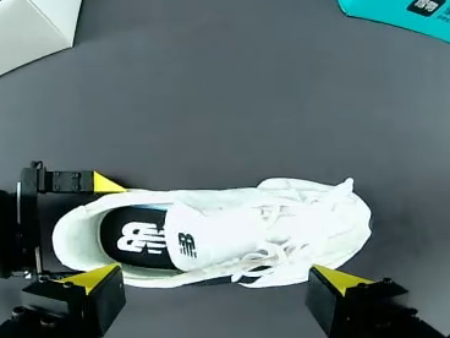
estimated width of the white shoe at pixel (262, 235) = 7cm
the dark insole at pixel (131, 229) depth (from camera) = 23cm
the white shoe at pixel (262, 235)–the dark insole at pixel (131, 229) distance = 13cm
